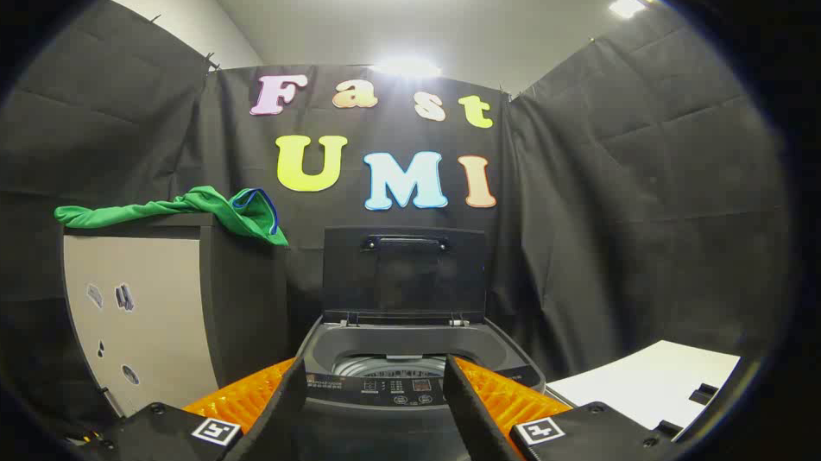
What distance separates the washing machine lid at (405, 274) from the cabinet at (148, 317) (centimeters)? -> 46.5
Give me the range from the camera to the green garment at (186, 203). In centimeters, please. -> 25.4
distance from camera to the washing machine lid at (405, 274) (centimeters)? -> 56.8
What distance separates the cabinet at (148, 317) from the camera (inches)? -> 10.2
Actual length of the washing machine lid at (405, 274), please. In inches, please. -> 13.3
